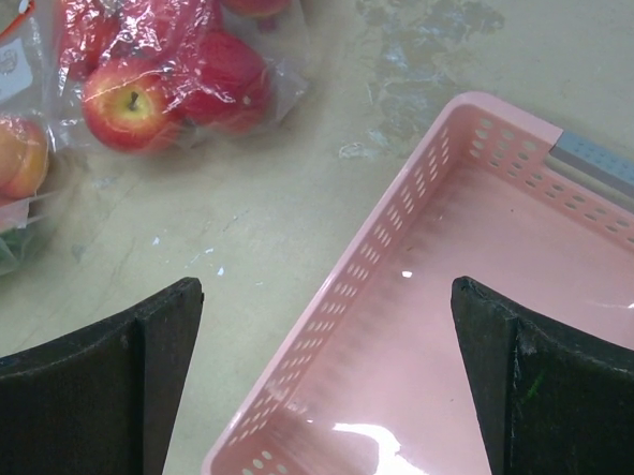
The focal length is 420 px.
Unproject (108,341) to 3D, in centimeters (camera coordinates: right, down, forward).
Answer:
(-4.4, 2.2, 8.9)

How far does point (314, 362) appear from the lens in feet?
1.069

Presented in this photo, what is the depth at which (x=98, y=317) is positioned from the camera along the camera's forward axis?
15.21 inches

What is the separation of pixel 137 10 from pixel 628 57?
37.6 centimetres

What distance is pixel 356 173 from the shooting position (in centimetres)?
34.6

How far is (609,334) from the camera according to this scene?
27.8 cm

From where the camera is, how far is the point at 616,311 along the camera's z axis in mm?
279

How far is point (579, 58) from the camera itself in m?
0.315

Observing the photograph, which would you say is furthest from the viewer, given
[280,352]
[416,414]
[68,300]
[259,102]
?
[68,300]

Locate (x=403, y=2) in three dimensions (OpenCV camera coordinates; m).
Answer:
(0.075, -0.202, 0.360)

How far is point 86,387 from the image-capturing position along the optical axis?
0.262 ft

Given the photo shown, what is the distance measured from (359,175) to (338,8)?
0.158 m

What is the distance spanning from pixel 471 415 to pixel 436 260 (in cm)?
11.3

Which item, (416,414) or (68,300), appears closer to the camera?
(416,414)

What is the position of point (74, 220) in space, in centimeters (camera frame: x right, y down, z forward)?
(-23.4, -1.6, 41.1)

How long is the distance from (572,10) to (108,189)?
42.9cm

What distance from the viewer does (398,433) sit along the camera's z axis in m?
0.303

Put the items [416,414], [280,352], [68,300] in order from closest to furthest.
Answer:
[280,352] → [416,414] → [68,300]

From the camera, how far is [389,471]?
30.1cm

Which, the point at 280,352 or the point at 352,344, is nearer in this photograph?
the point at 280,352

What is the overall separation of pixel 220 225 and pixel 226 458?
18.5 centimetres

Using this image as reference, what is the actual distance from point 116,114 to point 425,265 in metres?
0.266
